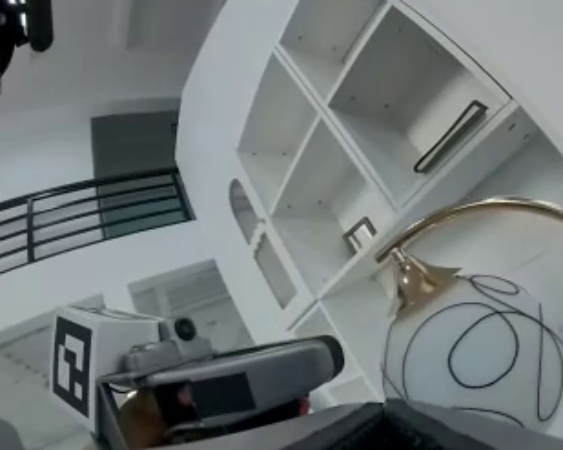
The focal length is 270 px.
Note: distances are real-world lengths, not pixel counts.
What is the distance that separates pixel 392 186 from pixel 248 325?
6.518 ft

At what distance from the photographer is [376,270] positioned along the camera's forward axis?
853 mm

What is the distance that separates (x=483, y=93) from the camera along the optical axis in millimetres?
502

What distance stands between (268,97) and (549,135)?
0.847m

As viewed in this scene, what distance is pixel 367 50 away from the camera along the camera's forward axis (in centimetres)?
52.2

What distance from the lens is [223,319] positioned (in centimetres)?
260.2

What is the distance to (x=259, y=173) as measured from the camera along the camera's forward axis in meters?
1.061

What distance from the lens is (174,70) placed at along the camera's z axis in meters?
3.351

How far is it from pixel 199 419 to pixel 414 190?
471mm

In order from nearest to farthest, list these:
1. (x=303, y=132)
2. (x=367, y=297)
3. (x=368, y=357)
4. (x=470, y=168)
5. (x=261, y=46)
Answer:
(x=470, y=168) → (x=368, y=357) → (x=367, y=297) → (x=303, y=132) → (x=261, y=46)

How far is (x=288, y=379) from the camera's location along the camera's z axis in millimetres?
122

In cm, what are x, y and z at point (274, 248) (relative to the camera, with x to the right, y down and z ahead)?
(-2.5, 7.7, 93.8)

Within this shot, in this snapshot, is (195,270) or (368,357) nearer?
(368,357)

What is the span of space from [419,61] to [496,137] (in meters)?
0.350

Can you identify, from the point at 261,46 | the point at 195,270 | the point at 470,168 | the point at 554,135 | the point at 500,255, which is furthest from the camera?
the point at 195,270

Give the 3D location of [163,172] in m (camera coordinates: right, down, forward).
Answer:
(-1.371, -0.608, 3.341)

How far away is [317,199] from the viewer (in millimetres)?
983

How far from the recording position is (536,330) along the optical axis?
0.098 meters

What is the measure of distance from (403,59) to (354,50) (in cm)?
32.8

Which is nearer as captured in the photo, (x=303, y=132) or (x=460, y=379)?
(x=460, y=379)

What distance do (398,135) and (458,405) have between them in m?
0.707

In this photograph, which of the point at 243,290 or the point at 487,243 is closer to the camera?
the point at 487,243

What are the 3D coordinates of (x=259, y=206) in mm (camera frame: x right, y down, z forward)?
(-74, -62, 985)
